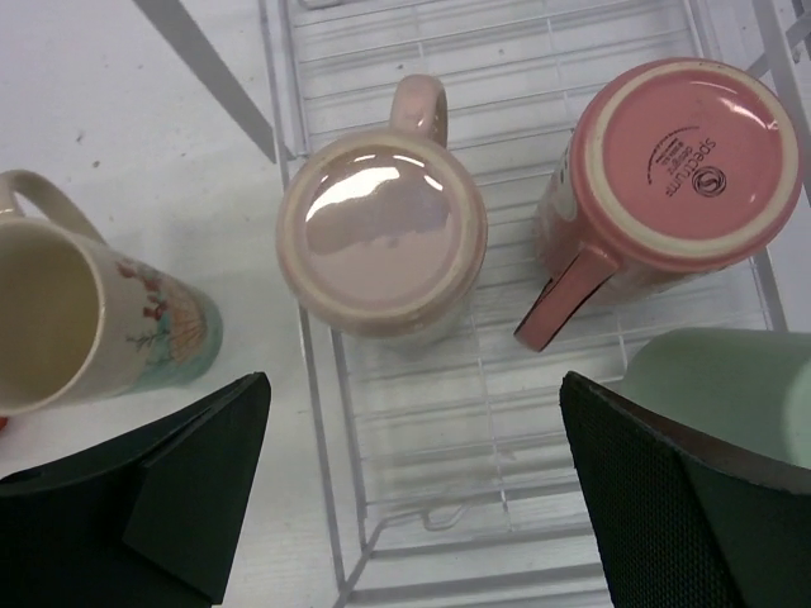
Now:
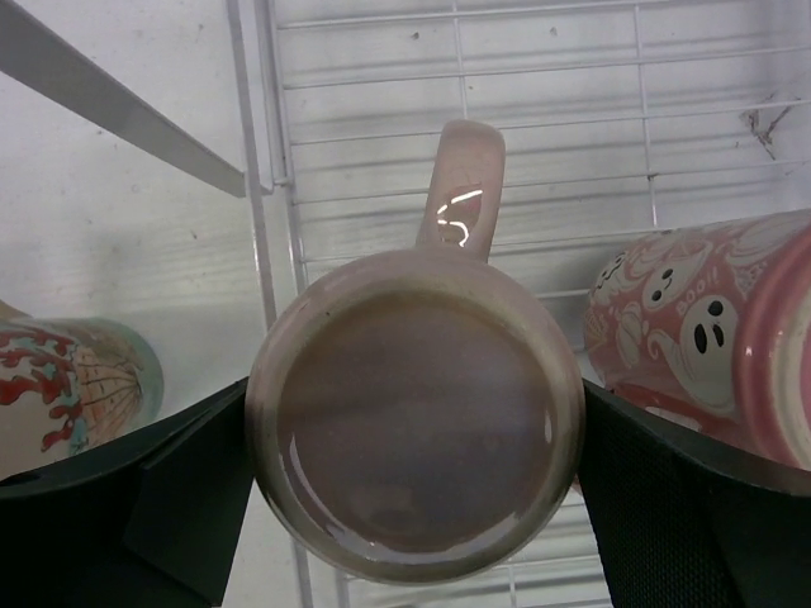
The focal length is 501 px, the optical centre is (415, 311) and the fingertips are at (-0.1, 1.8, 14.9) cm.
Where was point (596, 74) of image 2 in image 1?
[533, 74]
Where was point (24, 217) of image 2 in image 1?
[131, 216]
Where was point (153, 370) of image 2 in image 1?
[216, 321]
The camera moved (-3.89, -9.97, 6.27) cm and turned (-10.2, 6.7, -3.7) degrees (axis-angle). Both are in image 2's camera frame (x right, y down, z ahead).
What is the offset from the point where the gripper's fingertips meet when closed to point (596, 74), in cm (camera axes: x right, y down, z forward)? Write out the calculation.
Same point in image 1: (533, 74)
Lens distortion: small
With the camera's turn undone = (533, 74) rotated by (10.2, -6.7, 3.7) degrees = (501, -32)
Parallax in y = -32 - 74 = -106 px
Pixels from centre = -32 - 311 = -343 px
Depth = (focal length * move down - pixels from centre * move ahead) / parallax = (501 * (-9.97) - (-343) * 6.27) / (-106) = (-4994.97 - (-2150.61)) / (-106) = -2844.36 / (-106) = 26.8 cm
Right of the camera ~ 9.8 cm
Down from the camera ~ -12.9 cm
From the fingertips = (right, down, depth) - fingertips = (9.8, -12.9, 26.8) - (-0.1, 1.8, 14.9) = (9.9, -14.7, 11.9) cm
Between the fingers? no
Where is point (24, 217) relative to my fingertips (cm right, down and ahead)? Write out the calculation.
Same point in image 1: (131, 216)
Lens distortion: small
With the camera's turn undone = (131, 216) rotated by (10.2, -6.7, 3.7) degrees = (39, 84)
Parallax in y = 84 - 217 = -133 px
Pixels from centre = 84 - 311 = -227 px
Depth = (focal length * move down - pixels from centre * move ahead) / parallax = (501 * (-9.97) - (-227) * 6.27) / (-133) = (-4994.97 - (-1423.29)) / (-133) = -3571.68 / (-133) = 26.9 cm
Right of the camera ~ -21.4 cm
Down from the camera ~ -5.2 cm
From the fingertips = (right, down, depth) - fingertips = (-21.4, -5.2, 26.9) - (-0.1, 1.8, 14.9) = (-21.3, -7.0, 12.0) cm
Between the fingers? no
